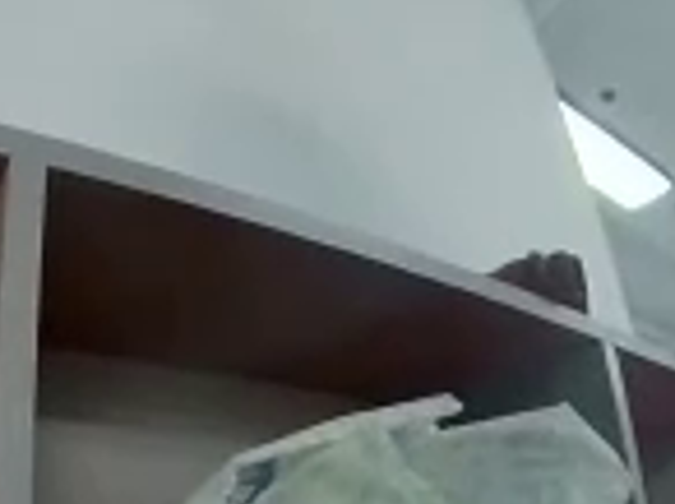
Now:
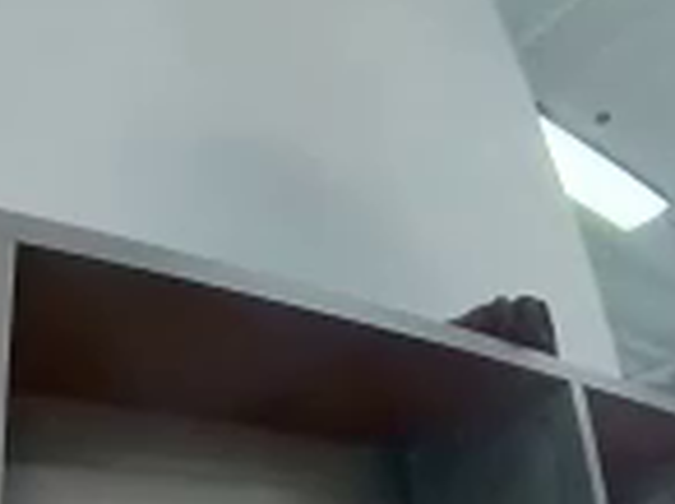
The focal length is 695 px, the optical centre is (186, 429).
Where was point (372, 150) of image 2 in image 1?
[392, 110]
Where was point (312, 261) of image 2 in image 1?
[334, 218]
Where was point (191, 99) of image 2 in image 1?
[212, 50]
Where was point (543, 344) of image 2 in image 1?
[576, 302]
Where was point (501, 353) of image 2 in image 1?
[537, 308]
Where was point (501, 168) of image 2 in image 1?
[518, 133]
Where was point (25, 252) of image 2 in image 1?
[56, 177]
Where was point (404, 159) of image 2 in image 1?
[424, 120]
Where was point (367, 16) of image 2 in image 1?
out of view
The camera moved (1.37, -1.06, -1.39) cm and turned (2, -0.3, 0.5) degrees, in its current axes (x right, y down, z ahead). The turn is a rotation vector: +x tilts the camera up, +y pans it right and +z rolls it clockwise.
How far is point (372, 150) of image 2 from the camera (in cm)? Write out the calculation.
In image 1: (392, 110)
Lens distortion: too large to triangulate
Depth by eye ≈ 55.6 cm
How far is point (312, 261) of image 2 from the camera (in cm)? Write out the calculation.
In image 1: (334, 218)
Lens distortion: too large to triangulate
Depth by eye ≈ 47.0 cm
